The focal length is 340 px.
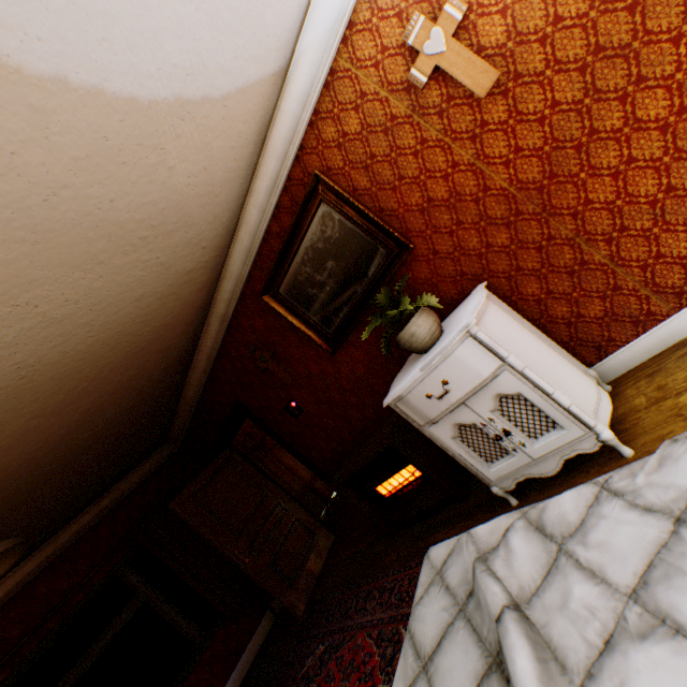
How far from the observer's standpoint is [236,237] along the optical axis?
326 centimetres

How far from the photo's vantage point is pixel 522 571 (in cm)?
86

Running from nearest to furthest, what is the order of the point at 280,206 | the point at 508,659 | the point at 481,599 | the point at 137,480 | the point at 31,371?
the point at 508,659 < the point at 481,599 < the point at 31,371 < the point at 280,206 < the point at 137,480

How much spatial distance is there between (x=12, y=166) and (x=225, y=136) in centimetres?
126

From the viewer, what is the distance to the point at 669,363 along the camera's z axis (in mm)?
2188

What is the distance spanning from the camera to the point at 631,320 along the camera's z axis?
2.31 metres

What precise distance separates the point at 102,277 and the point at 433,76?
8.18 feet

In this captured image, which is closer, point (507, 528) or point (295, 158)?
point (507, 528)

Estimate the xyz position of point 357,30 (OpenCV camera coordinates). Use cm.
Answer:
(9, -202, 221)

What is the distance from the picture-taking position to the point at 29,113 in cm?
138

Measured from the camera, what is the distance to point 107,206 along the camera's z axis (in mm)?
1951

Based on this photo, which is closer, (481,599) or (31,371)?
(481,599)

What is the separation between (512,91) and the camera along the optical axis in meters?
2.04

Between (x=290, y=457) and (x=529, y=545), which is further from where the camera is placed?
(x=290, y=457)

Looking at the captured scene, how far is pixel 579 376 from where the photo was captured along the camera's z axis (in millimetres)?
2211

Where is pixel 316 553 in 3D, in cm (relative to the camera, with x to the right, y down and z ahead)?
(-41, 316, 518)

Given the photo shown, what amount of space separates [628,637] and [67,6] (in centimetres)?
239

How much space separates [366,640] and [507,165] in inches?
148

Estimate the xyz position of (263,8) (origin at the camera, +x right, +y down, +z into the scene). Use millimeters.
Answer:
(-447, -1877, 1922)

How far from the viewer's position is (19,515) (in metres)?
3.50

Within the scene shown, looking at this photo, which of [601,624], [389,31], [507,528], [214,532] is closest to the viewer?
[601,624]

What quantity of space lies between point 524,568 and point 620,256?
7.11 feet

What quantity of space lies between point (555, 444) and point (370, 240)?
195 cm
